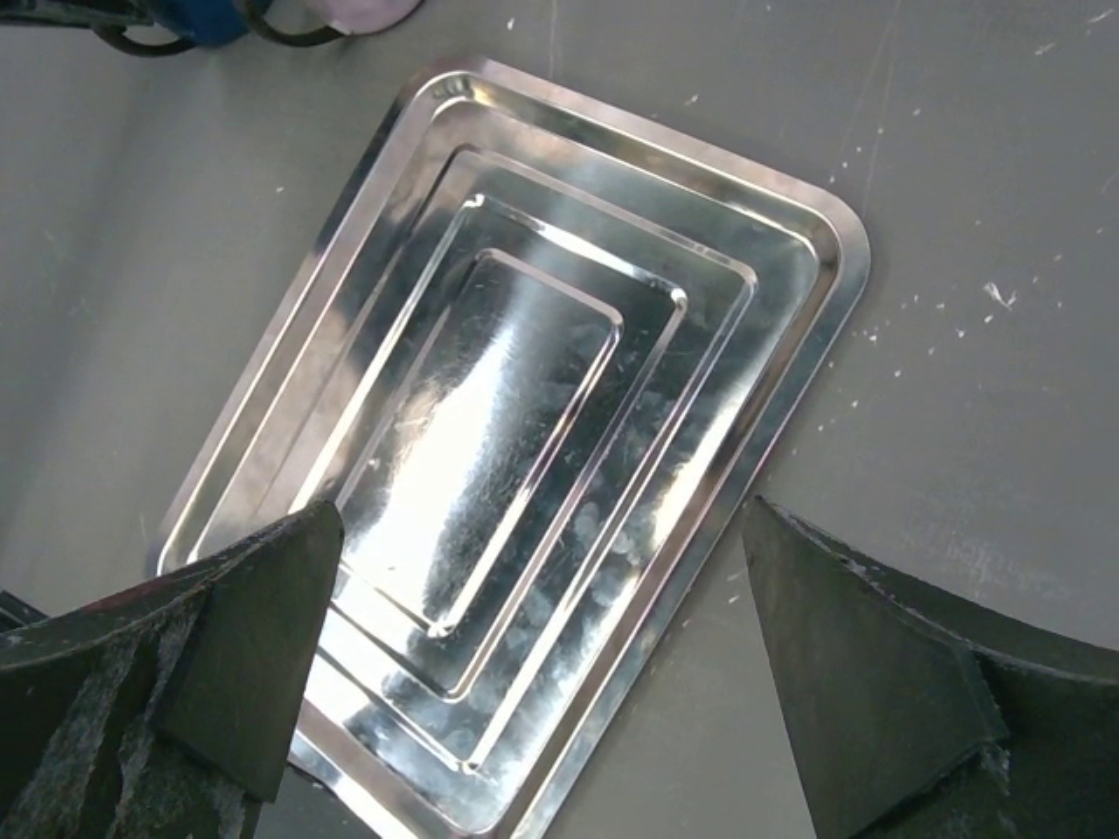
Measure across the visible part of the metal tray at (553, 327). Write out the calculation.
Physical span ≈ 35.8 cm
Edges: (301, 764), (667, 129)
Span in the image = sqrt((667 - 301)^2 + (764 - 129)^2) = 733 px
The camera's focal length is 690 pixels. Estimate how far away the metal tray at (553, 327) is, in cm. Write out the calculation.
Distance = focal length * physical span / span in the image = 690 * 35.8 / 733 = 33.7 cm
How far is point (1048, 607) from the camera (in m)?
0.254
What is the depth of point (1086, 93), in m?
0.275
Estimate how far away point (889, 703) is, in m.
0.088
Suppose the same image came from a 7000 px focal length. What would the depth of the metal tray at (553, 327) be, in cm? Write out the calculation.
Distance = focal length * physical span / span in the image = 7000 * 35.8 / 733 = 341.9 cm
